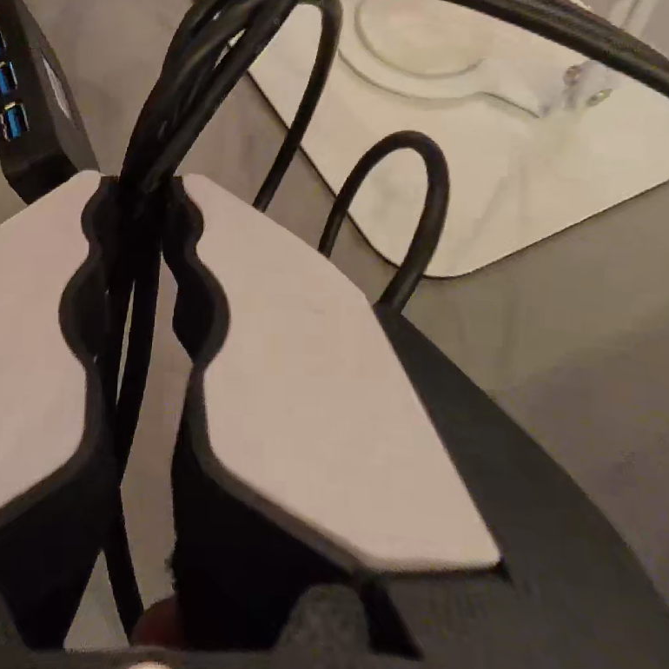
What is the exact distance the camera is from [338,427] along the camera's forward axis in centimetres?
8.2

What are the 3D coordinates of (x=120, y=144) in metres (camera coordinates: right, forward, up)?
(-0.094, 0.288, 0.084)

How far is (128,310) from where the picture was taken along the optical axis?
0.14 meters

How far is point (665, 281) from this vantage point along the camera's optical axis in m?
0.32

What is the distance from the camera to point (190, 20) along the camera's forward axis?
0.12 metres

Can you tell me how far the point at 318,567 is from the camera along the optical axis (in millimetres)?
72

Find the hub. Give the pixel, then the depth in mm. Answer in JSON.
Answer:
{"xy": [29, 83], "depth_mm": 154}

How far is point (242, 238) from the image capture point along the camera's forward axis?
106mm

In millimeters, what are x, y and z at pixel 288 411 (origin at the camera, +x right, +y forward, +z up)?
(-6, 82, -8)

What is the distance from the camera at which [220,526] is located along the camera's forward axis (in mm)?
75

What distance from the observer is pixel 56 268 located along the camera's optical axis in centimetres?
9.3
